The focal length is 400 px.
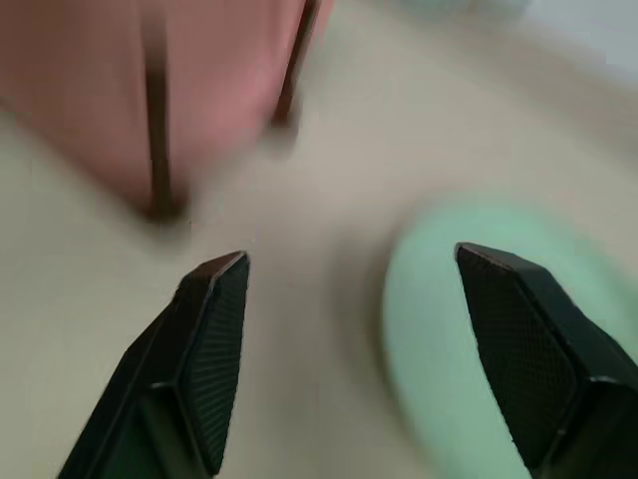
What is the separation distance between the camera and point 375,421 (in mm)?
174

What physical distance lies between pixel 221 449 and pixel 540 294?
0.066 m

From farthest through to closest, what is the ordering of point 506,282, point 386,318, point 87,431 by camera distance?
point 386,318
point 506,282
point 87,431

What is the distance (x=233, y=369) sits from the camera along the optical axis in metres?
0.083

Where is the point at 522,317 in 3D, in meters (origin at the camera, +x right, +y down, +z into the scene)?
(0.038, 0.014, 0.070)

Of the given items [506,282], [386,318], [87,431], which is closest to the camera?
[87,431]

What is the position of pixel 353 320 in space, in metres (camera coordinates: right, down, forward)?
(0.020, 0.041, 0.198)

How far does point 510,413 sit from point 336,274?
138 mm

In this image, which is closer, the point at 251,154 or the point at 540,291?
the point at 540,291

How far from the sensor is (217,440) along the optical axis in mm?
73

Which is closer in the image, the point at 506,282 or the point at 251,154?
the point at 506,282

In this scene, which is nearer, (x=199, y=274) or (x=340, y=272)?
(x=199, y=274)

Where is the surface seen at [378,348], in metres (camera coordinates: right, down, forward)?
(0.032, 0.054, 0.193)

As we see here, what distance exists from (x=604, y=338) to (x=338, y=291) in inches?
5.78

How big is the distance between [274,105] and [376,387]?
0.181 m

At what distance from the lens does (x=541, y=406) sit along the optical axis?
6.6cm

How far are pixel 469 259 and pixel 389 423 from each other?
0.363 ft

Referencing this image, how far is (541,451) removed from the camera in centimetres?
6.7

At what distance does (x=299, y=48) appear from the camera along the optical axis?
0.235 metres

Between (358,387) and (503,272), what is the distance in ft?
0.396

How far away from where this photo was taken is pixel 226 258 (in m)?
0.093

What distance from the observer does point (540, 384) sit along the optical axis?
0.066 meters

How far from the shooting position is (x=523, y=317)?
0.229 ft
